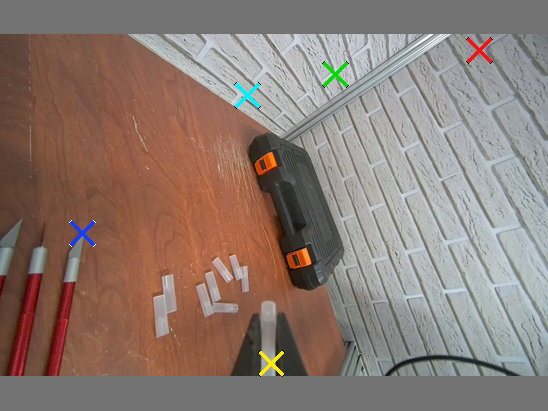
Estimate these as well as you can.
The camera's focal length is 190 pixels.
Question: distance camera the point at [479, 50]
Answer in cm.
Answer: 50 cm

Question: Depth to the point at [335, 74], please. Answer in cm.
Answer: 59 cm

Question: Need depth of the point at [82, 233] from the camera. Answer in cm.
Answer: 19 cm

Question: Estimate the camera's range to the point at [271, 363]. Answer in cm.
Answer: 6 cm

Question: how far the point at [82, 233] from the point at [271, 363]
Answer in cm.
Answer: 23 cm

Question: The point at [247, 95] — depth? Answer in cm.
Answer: 57 cm

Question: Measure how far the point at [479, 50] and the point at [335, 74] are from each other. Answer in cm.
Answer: 36 cm

